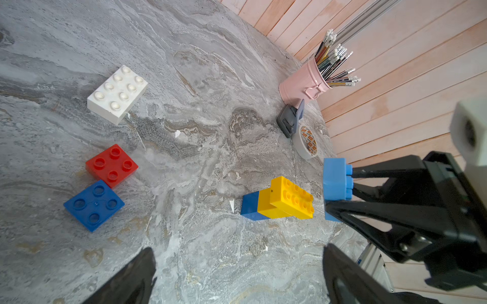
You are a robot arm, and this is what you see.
Exercise: find the lateral displacement from the fingertips to the white oblong brick near [117, 94].
A) left: 137 mm B) right: 137 mm
A
Exercise: find the lateral displacement from the fingertips to the yellow block.
A) left: 48 mm B) right: 48 mm
B
Exercise: find the lateral displacement from the fingertips to the dark blue square brick near [94, 205].
A) right: 129 mm B) left: 129 mm
B
Exercise: find the lateral displacement from the fingertips to the red square brick near [111, 166].
A) right: 127 mm B) left: 127 mm
B
how much further forward from the fingertips to the white oblong brick near [117, 94]
A) 139 mm B) 86 mm
A
After going 58 mm forward, am I still short of the yellow block?
A) No B) Yes
B
up or down, end-effector frame, gripper line to the red square brick near [111, 166], how far
No need to be exact.
Up: 2 mm.
